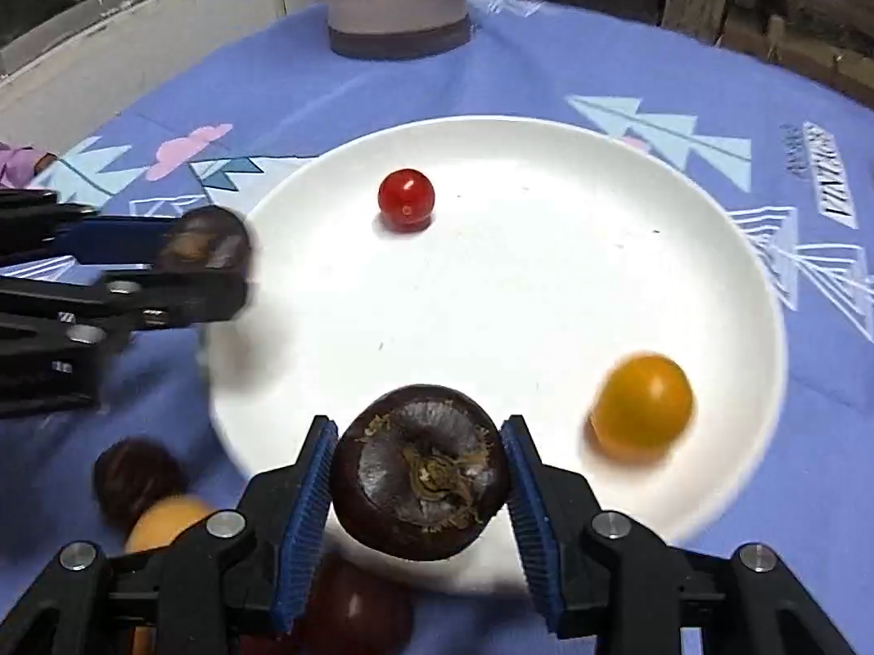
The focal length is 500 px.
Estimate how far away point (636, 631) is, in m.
0.050
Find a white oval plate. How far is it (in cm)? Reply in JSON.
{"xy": [567, 253], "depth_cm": 25.3}
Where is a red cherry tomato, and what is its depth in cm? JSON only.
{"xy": [403, 194], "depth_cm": 25.4}
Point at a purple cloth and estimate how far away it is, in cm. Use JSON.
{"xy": [3, 172], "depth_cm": 61.4}
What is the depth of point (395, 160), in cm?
29.0
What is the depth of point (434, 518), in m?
0.099
